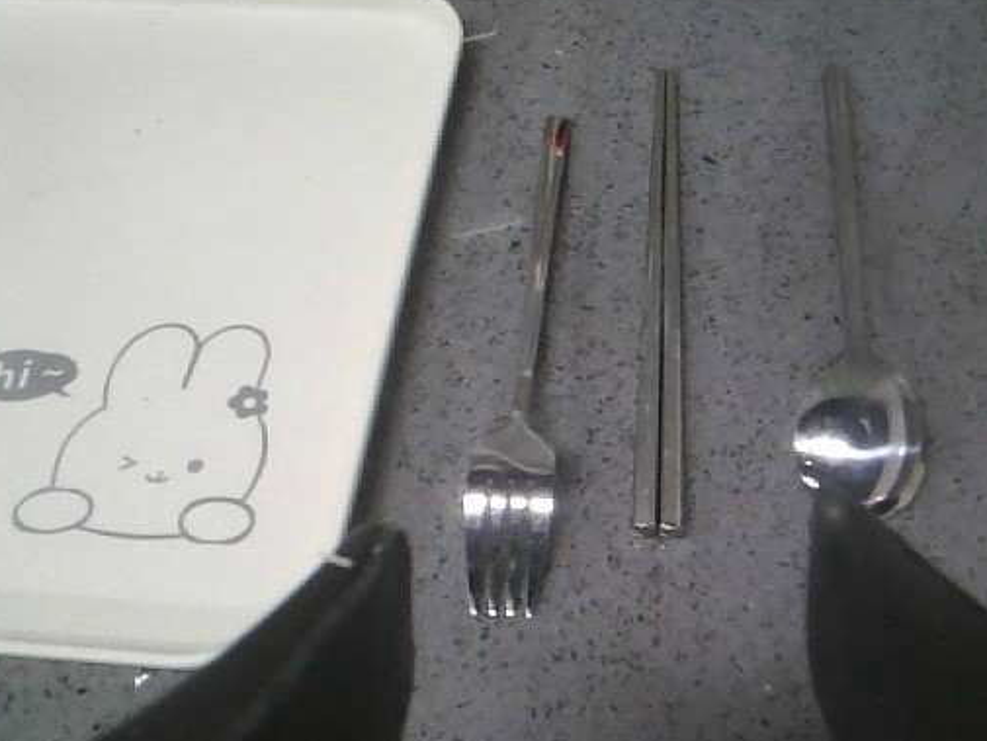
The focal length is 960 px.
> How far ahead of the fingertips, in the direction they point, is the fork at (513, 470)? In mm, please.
around 139 millimeters
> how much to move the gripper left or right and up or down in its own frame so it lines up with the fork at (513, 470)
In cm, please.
2.7 centimeters left, 6.1 centimeters down
